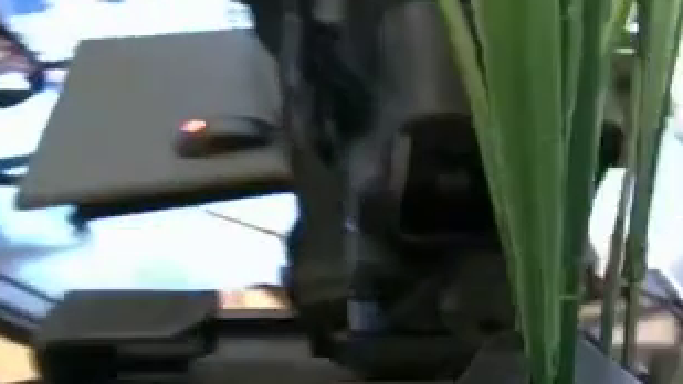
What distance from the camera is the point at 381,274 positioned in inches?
7.49

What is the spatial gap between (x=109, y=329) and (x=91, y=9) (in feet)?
10.59

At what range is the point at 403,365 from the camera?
0.16m

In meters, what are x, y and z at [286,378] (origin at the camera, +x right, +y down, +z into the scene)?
(-0.011, 0.038, 0.147)

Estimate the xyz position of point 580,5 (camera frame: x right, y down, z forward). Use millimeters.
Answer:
(29, -23, 86)

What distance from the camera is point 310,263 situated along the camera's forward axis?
23.75 inches

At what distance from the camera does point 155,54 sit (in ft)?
4.57

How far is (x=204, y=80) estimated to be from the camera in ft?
4.13

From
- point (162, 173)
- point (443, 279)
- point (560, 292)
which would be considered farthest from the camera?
point (162, 173)

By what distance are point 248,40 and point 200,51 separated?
0.296 ft

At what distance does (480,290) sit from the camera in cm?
17.4

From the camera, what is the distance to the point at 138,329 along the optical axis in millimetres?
155

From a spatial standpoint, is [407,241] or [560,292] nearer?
[560,292]

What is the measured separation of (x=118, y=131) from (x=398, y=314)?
1.01 meters

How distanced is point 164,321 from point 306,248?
0.45 m

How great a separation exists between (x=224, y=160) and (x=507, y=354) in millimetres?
945

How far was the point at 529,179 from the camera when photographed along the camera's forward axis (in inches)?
3.51

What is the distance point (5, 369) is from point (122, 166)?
0.33 metres

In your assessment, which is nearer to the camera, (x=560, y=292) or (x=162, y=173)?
(x=560, y=292)

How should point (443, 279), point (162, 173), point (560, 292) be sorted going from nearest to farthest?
point (560, 292) < point (443, 279) < point (162, 173)

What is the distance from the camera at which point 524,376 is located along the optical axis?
85 millimetres

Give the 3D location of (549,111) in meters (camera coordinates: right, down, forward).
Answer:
(0.026, -0.010, 0.087)

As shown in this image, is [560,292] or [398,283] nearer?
[560,292]
